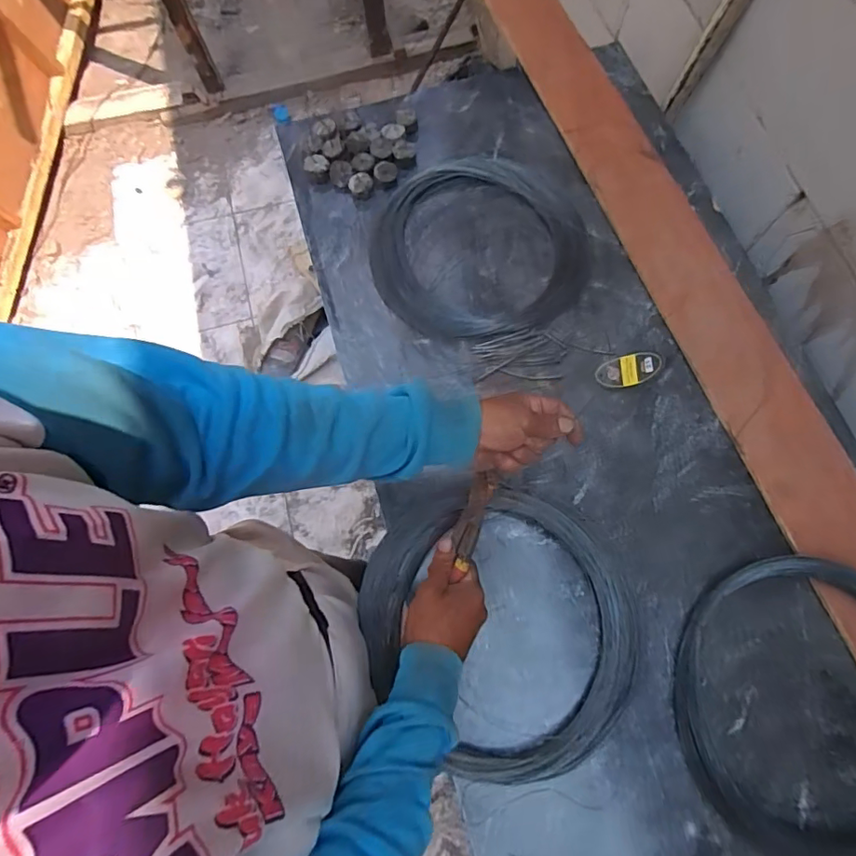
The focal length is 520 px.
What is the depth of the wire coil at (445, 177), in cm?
76.6
